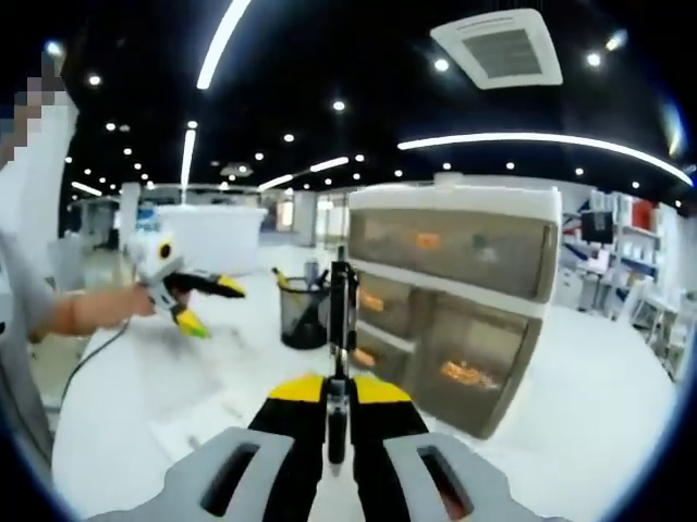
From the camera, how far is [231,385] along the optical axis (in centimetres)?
23.0

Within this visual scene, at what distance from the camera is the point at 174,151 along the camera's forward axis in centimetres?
342.4

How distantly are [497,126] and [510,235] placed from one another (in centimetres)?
389.1

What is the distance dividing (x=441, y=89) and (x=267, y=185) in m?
4.440

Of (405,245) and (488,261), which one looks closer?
(488,261)

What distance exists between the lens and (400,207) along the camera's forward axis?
0.216 meters

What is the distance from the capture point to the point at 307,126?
132.11 inches

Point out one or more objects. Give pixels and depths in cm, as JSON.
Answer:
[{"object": "pen", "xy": [340, 326], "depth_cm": 11.6}]

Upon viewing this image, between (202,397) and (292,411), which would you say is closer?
(292,411)

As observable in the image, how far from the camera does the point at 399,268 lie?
8.84 inches

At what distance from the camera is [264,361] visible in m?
0.294

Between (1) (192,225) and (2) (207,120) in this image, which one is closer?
(1) (192,225)

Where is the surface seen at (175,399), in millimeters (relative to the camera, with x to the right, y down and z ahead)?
(-188, 148, 178)

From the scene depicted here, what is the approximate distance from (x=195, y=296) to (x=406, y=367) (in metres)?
0.561

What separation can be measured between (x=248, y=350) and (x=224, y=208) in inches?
21.40

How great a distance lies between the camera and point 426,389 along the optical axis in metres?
0.203

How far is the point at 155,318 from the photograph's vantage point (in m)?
0.364

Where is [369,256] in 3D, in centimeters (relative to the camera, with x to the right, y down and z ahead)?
(3.0, -1.4, 25.7)
